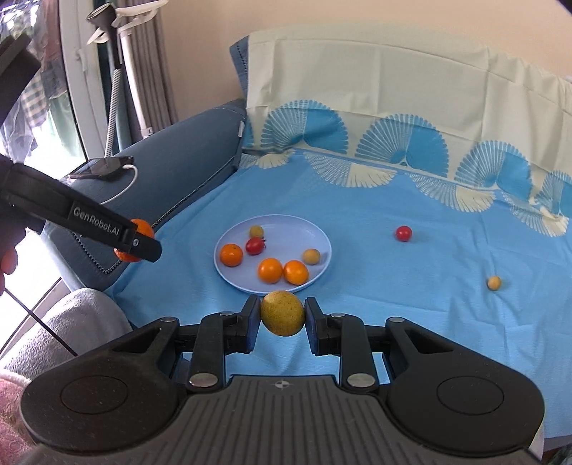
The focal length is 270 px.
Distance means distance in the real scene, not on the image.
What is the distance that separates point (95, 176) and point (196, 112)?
783 millimetres

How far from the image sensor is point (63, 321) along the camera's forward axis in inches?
10.56

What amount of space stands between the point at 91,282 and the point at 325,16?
924 millimetres

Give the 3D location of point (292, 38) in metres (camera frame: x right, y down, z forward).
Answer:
(0.025, -0.580, 0.612)

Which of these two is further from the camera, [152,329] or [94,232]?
[94,232]

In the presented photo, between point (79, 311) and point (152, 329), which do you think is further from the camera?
point (79, 311)

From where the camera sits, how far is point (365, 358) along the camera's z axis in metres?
0.068

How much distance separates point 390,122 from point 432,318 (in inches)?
21.02

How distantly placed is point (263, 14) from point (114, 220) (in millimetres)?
944

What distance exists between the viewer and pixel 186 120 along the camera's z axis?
0.681 m

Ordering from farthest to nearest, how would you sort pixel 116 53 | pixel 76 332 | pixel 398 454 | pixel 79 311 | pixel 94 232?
pixel 116 53
pixel 79 311
pixel 76 332
pixel 94 232
pixel 398 454

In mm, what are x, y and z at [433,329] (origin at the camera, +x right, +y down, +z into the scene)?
(210, 126, 320)

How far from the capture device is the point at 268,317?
0.124 meters

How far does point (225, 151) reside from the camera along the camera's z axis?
701 mm

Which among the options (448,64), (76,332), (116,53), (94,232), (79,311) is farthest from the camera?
(116,53)

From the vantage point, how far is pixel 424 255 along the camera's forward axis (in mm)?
442

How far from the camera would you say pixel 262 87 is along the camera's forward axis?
69.7 cm

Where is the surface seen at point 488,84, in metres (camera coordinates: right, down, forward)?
(0.559, -0.423, 0.472)

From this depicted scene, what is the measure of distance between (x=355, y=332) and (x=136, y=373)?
6.9 centimetres

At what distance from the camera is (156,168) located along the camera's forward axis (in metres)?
0.493

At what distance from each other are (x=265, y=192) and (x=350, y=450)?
23.98 inches

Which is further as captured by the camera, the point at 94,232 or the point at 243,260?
the point at 243,260

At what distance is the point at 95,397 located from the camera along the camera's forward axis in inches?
1.64
